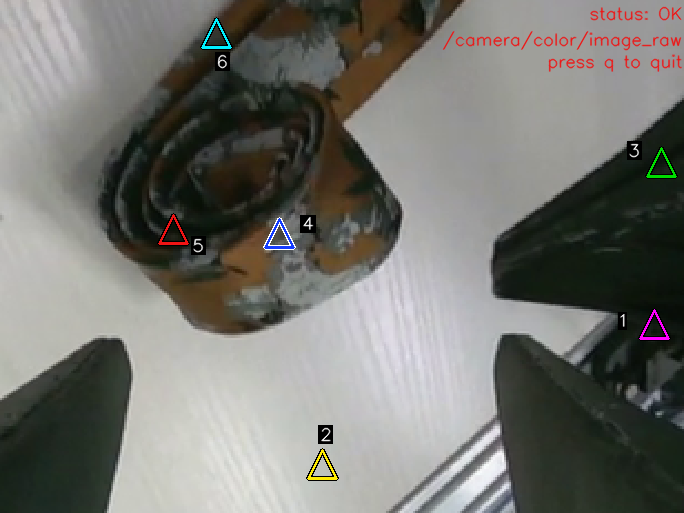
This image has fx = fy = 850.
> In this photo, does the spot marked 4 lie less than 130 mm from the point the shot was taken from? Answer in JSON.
{"estimate": false}
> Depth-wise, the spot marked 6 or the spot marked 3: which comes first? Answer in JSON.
{"estimate": "spot marked 3"}
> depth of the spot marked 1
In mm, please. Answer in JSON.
{"estimate_mm": 204}
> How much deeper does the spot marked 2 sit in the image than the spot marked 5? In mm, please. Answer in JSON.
{"estimate_mm": 131}
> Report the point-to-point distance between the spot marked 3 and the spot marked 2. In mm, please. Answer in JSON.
{"estimate_mm": 226}
